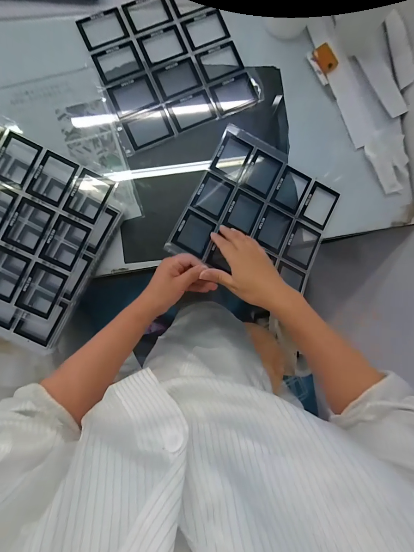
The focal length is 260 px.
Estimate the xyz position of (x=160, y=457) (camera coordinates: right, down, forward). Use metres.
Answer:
(-0.037, 0.146, 0.207)

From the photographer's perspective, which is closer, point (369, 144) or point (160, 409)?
point (160, 409)

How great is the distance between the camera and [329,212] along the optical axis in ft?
1.769

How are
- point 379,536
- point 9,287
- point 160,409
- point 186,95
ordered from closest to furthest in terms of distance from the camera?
point 379,536 < point 160,409 < point 9,287 < point 186,95

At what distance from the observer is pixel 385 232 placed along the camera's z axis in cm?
65.2

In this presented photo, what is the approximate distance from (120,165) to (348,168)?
0.487 metres

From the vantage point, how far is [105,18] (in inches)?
19.51

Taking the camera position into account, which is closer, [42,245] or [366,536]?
[366,536]

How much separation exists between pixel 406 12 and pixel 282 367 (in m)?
0.904

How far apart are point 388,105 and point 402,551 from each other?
0.731 meters

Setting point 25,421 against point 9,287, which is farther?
point 9,287

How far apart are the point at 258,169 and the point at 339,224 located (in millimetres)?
231

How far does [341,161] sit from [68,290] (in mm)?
627

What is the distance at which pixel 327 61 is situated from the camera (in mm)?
536

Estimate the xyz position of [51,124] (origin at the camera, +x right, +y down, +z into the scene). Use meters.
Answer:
(-0.295, -0.288, 0.491)

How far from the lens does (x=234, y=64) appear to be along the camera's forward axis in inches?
20.58

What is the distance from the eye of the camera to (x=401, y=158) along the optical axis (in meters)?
0.545

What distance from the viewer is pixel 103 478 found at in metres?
0.194

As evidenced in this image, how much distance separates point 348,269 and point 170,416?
70.1cm

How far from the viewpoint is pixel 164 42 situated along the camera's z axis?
0.511 m

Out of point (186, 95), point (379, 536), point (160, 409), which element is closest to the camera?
point (379, 536)

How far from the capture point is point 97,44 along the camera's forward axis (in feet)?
1.628

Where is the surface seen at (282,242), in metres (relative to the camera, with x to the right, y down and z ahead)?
(0.151, -0.066, 0.519)
